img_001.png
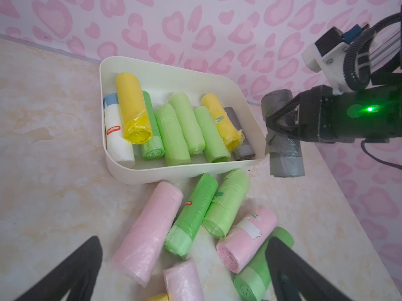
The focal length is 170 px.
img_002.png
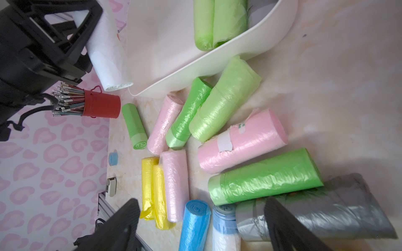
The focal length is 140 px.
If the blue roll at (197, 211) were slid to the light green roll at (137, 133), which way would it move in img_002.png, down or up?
up
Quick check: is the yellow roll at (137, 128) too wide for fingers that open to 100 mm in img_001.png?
no
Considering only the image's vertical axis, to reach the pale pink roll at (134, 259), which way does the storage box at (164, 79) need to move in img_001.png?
down
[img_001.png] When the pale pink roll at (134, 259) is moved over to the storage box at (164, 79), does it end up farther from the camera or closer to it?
farther
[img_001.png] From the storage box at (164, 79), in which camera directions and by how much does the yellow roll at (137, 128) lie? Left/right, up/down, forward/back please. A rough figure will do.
left 28 mm; down 132 mm; back 148 mm
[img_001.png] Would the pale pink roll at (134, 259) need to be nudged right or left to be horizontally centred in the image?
right
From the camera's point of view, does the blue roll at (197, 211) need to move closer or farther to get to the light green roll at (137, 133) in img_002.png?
farther
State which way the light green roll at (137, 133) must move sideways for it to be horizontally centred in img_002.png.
right
